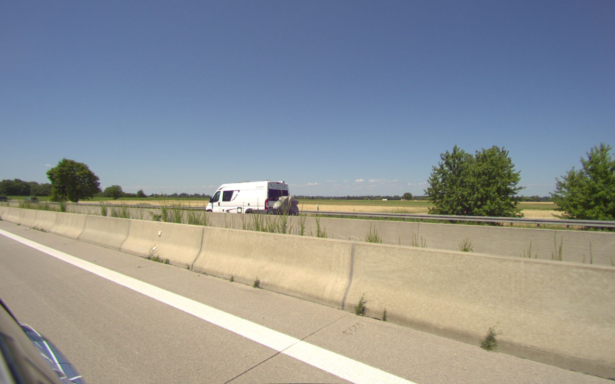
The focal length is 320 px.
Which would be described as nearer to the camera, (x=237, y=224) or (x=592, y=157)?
(x=237, y=224)

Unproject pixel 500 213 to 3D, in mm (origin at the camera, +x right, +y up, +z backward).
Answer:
(14174, -1570, -22951)

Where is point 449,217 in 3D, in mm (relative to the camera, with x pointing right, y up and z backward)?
(9820, -1737, -21399)

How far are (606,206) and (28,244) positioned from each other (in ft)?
92.5

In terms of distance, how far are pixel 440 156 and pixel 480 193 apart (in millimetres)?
4067

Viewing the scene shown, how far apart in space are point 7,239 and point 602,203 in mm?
29660

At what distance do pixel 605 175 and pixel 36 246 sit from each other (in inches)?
1125

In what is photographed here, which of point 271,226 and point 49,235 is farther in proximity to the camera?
point 49,235

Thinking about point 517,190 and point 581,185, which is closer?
point 581,185

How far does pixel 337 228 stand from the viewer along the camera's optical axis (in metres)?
7.00

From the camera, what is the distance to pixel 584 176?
21.0 m

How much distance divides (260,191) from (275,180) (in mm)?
1089

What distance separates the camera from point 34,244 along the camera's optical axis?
9818mm

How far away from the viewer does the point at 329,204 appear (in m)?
16.7

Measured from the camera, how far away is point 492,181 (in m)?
23.3

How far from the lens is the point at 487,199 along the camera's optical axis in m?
23.7

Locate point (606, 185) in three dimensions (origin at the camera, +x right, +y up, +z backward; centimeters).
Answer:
(1825, 33, -1917)

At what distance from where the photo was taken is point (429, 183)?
26008 mm

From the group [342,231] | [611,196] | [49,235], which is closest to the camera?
[342,231]

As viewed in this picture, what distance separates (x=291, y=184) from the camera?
16.7 meters

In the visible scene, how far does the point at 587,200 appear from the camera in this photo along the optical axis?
19758 mm

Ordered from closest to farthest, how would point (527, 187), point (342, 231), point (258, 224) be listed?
1. point (342, 231)
2. point (258, 224)
3. point (527, 187)

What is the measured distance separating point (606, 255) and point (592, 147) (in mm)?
21299
